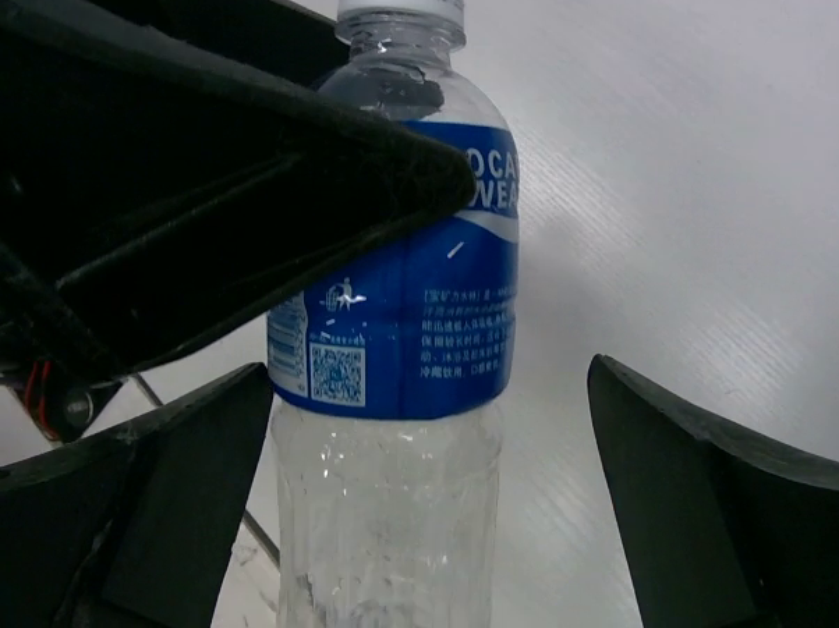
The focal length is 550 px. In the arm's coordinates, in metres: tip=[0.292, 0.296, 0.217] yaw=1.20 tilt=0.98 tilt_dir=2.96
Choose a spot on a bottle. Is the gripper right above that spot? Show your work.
Bottle: pixel (388, 429)
Spot straight below the gripper: (429, 369)
Gap right in the picture ≈ -0.005 m
Gap up in the picture ≈ -0.014 m
Picture right, in the arm's axes = (cos(yaw), sin(yaw)) = (cos(1.20), sin(1.20)) = (0.362, 0.932)
Picture up, in the arm's axes = (-sin(yaw), cos(yaw)) = (-0.932, 0.362)
Move = gap right × picture right + gap up × picture up = -0.005 × (0.362, 0.932) + (-0.014) × (-0.932, 0.362) = (0.011, -0.010) m
Goal = tip + move = (0.292, 0.296) + (0.011, -0.010) = (0.303, 0.286) m
Distance to move = √(0.011² + (-0.010)²) = 0.015 m
Lined up (within 0.02 m)? 0.015 < 0.02, so yes
